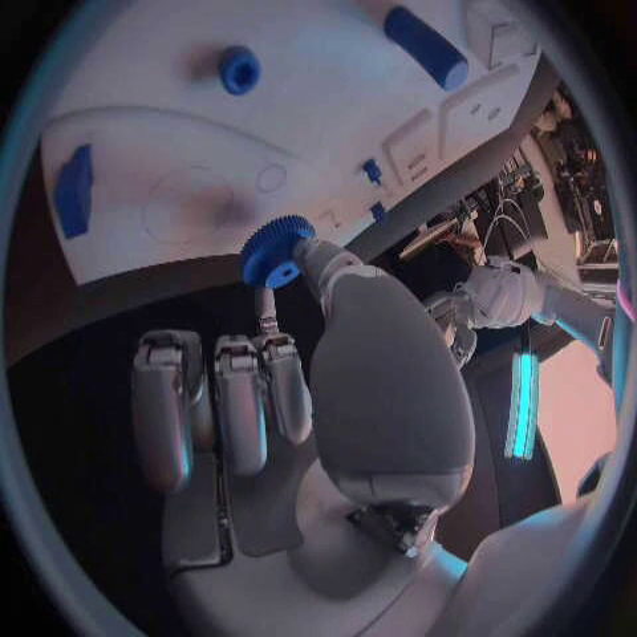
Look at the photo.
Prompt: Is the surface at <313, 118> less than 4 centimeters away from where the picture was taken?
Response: nope

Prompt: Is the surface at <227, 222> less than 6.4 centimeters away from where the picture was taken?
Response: nope

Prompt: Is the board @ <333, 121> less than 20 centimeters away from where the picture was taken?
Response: yep

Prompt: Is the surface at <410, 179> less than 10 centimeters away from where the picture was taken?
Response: nope

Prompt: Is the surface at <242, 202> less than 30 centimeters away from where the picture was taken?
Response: yep

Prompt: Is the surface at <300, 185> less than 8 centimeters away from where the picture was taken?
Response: nope

